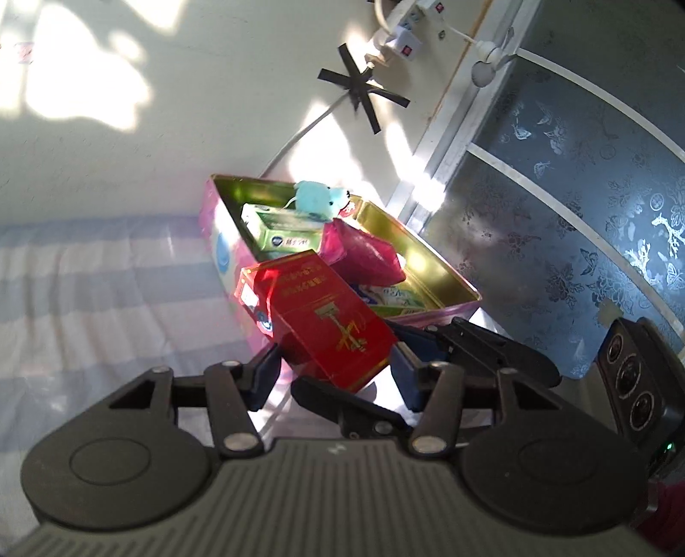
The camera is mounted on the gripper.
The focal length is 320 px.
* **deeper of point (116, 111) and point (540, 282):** point (540, 282)
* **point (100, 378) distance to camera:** 19 centimetres
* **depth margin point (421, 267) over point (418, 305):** 10 centimetres
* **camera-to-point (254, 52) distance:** 34 centimetres
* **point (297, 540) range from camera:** 4 centimetres
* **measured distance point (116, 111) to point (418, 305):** 46 centimetres
